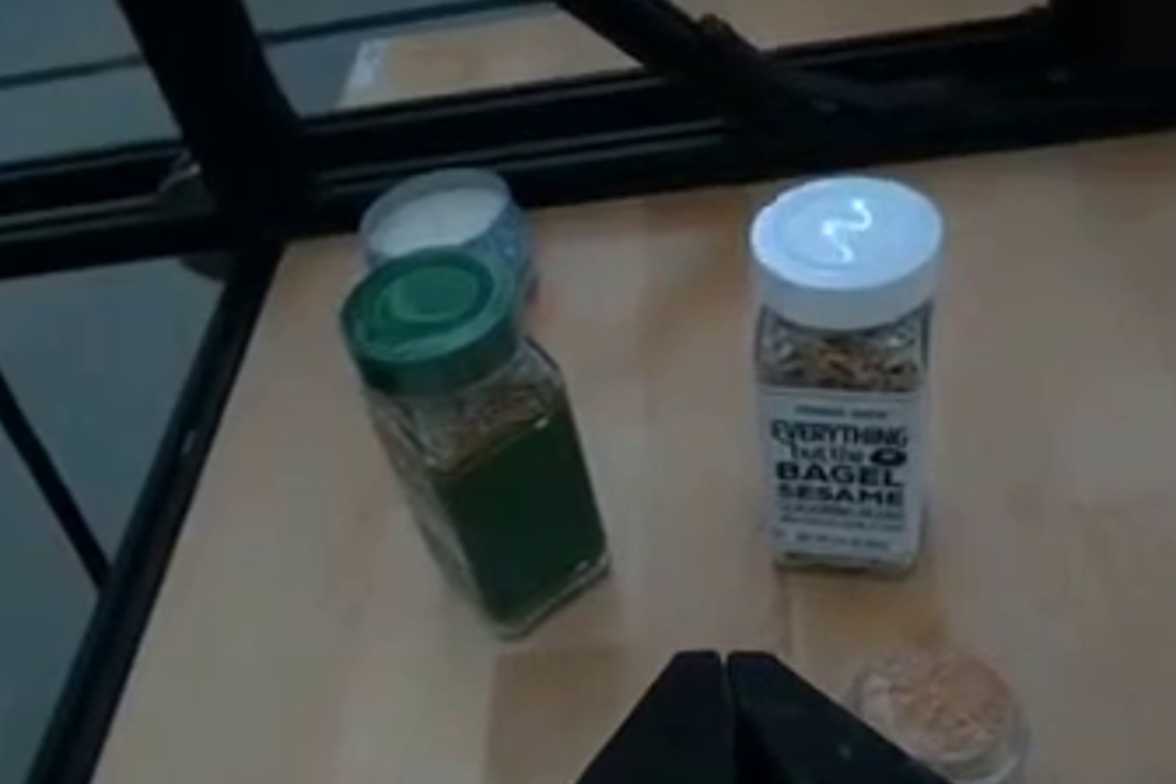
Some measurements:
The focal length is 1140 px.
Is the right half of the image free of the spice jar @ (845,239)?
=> no
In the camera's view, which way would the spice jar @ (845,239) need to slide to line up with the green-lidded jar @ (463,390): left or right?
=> left
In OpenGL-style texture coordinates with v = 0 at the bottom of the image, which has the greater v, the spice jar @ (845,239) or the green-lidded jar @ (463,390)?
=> the spice jar
